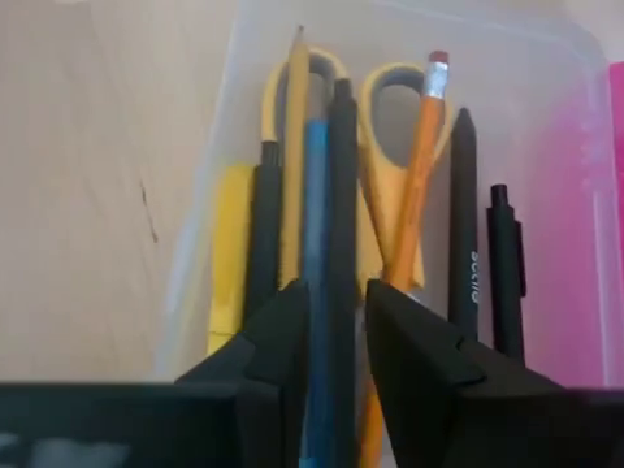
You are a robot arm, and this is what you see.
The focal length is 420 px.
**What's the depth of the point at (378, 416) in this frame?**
13.6 cm.

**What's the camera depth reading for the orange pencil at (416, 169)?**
15.4 cm.

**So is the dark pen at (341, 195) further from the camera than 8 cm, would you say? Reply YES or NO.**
YES.

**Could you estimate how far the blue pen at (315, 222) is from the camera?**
14.2 cm.

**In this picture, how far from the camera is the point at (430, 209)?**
15.9 cm.

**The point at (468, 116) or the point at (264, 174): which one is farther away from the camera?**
The point at (468, 116).

